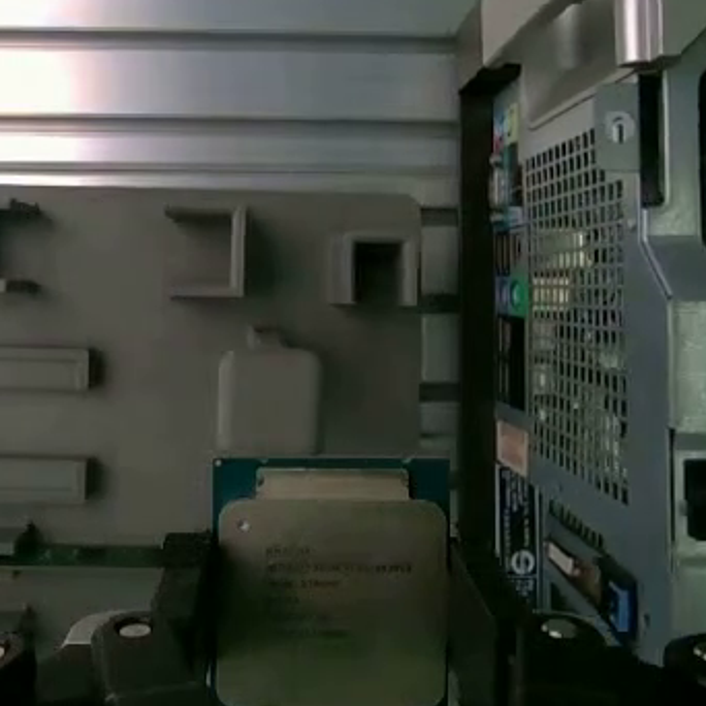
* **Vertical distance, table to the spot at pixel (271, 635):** 22 centimetres
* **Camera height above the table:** 37 centimetres
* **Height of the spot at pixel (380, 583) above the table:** 22 centimetres
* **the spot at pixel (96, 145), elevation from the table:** 0 centimetres
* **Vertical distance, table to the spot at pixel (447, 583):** 22 centimetres
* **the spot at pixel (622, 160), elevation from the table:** 15 centimetres
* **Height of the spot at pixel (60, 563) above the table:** 2 centimetres
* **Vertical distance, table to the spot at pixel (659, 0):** 17 centimetres
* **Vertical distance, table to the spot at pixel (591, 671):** 26 centimetres
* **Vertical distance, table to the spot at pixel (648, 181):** 15 centimetres
